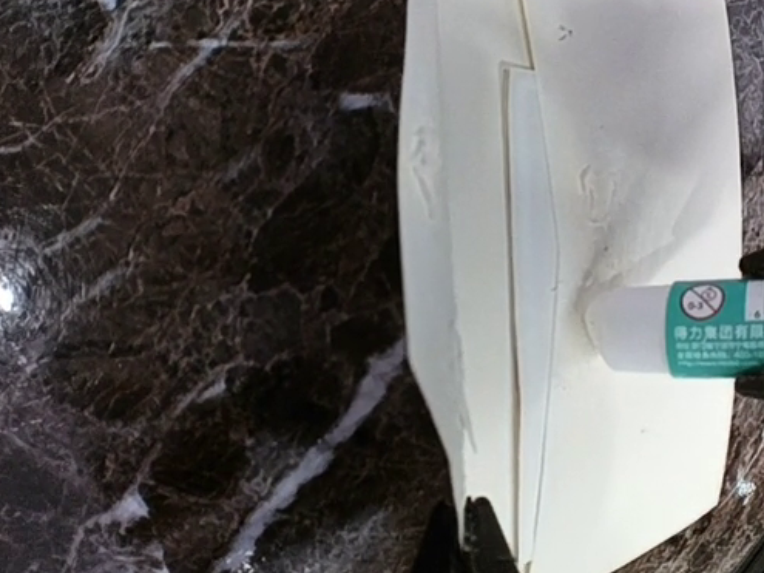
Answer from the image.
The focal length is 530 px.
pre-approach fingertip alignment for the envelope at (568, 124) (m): right 0.026, up 0.062
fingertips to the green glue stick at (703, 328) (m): right 0.050, up 0.028, forward 0.023
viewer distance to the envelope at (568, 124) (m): 0.124
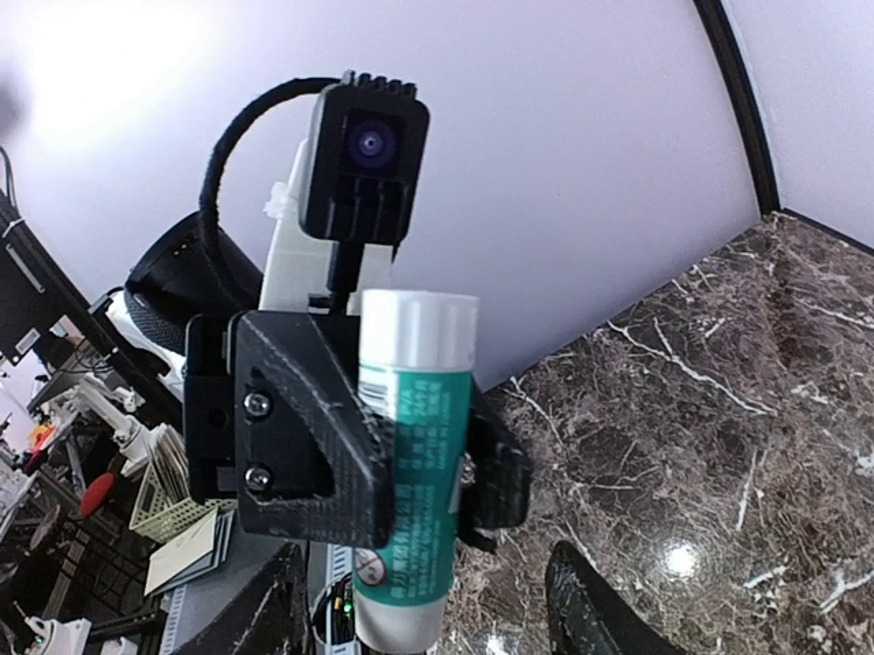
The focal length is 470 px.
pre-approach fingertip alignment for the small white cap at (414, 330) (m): left 0.002, up 0.050
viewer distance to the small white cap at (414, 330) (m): 0.085
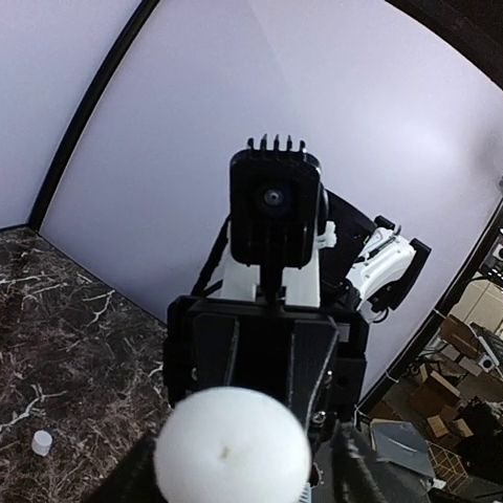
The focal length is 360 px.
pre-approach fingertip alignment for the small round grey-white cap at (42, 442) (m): left 0.242, down 0.260
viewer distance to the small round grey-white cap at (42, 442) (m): 0.344
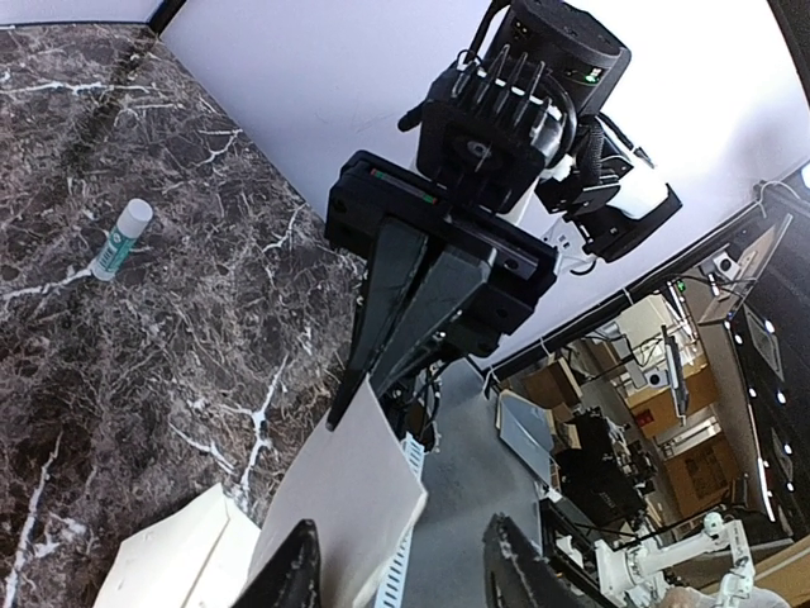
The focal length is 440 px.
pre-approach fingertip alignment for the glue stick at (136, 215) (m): left 0.207, up 0.032
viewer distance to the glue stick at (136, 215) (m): 0.295
